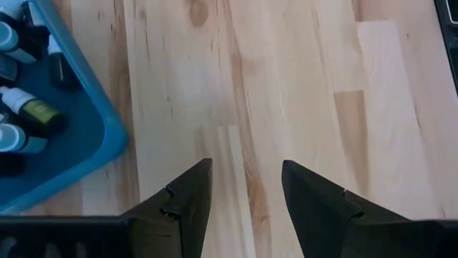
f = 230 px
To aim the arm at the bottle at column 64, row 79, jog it 5.6 inches left and 1.2 inches up.
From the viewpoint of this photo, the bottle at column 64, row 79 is 7.2 inches away.
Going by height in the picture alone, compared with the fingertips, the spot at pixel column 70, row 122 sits higher.
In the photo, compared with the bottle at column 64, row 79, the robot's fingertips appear lower.
